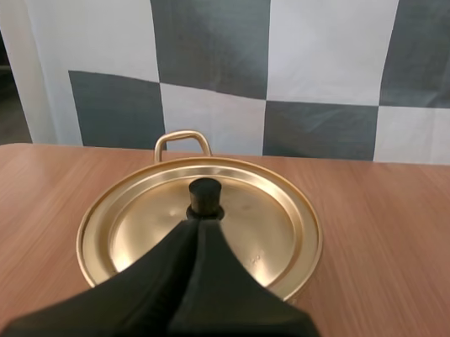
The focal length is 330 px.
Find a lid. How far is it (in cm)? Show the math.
Location: (141, 230)
Opposite edges: (93, 204), (317, 221)
Size in pixels = √((317 - 93)² + (221 - 204)²) = 225 px
True size ≈ 16.9 cm
Depth = focal length × true size / size in pixels = 330 × 16.9 / 225 = 24.8 cm
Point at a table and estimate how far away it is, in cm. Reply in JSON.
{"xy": [406, 235], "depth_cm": 33.0}
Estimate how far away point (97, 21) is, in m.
0.449
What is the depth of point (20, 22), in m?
0.461
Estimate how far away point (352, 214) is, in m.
0.357
